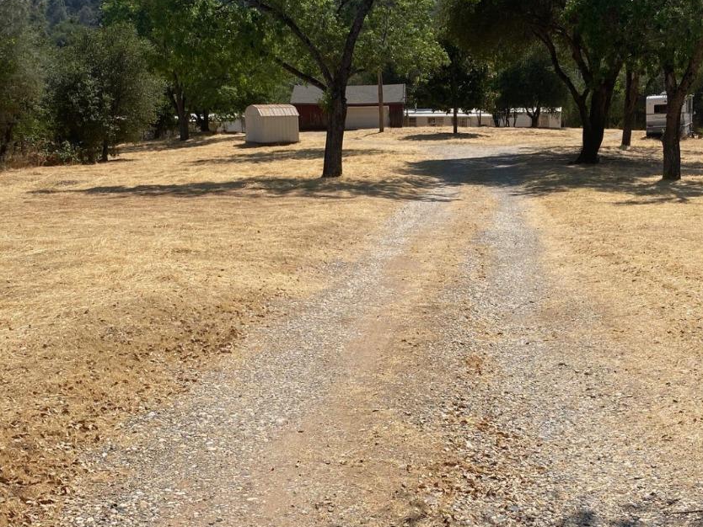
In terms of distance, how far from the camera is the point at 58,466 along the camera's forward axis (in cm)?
580

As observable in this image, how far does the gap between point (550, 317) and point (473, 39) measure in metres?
24.3

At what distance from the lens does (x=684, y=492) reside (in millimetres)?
5220

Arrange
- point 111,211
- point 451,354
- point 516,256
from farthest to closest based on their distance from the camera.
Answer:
point 111,211 > point 516,256 > point 451,354

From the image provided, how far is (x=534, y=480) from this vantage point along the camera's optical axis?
554 centimetres

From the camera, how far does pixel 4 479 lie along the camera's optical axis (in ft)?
18.2

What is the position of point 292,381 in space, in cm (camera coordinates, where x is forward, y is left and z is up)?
(750, 48, -98)

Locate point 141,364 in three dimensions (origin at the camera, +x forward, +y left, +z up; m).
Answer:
(7.86, 1.78, -0.86)

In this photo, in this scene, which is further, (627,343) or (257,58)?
(257,58)

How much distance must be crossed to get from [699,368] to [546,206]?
12.9 metres

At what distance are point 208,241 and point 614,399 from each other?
28.9 feet

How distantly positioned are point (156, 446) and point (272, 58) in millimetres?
21089

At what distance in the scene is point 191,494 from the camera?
5377 millimetres

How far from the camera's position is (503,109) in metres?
67.8

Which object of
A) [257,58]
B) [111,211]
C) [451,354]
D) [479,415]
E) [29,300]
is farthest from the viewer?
[257,58]

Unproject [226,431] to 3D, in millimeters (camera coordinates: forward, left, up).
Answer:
(6396, 870, -1183)

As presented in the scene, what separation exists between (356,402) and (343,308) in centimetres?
329

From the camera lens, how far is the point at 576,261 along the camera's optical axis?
13.0 meters

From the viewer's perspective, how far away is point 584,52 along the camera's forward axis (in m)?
30.5

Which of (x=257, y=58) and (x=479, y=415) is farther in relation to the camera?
(x=257, y=58)

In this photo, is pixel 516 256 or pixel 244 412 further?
pixel 516 256

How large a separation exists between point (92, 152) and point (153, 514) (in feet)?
112

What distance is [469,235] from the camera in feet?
52.5
